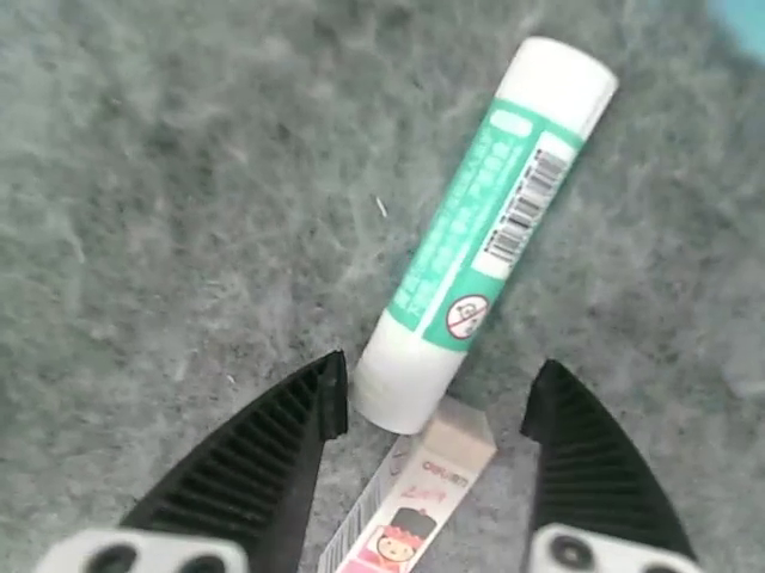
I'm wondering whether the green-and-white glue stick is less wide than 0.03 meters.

yes

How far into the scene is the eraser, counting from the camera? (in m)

0.124

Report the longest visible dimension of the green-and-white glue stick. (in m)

0.084

